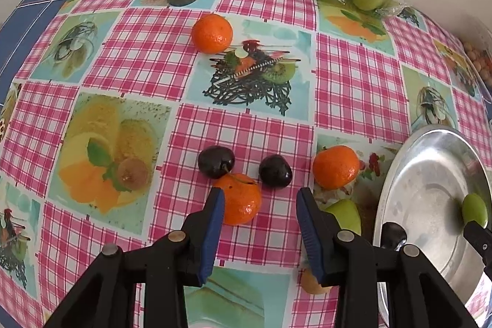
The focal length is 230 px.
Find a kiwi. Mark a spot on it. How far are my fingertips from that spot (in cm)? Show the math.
Where the fingertips would meet: at (258, 195), depth ≈ 13.1 cm
Kiwi: at (281, 73), depth ≈ 21.8 cm
Forward = object depth − fingertip depth = 21.8 − 13.1 = 8.7 cm
Right of the fingertips ≈ 2.3 cm
Down from the fingertips ≈ -9.8 cm
Distance = √(forward² + right² + down²) = √(8.7² + 2.3² + (-9.8)²) = 13.3 cm
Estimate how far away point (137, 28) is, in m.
0.218
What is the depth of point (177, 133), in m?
0.185
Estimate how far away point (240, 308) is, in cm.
14.0
